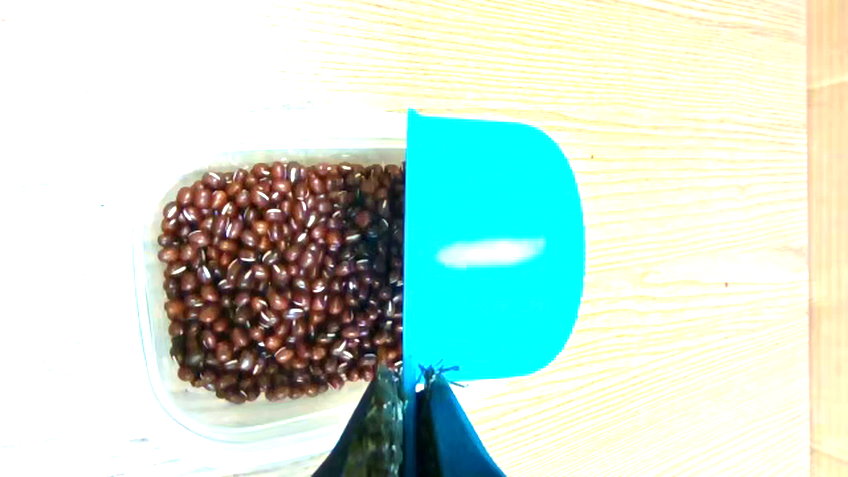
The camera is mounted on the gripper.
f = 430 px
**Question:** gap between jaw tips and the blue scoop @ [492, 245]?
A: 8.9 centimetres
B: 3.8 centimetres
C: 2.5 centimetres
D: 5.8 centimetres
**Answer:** B

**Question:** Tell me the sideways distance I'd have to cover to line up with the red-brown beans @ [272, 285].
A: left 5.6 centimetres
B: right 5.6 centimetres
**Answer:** A

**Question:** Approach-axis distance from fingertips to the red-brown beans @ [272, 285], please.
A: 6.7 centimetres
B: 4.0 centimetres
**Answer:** A

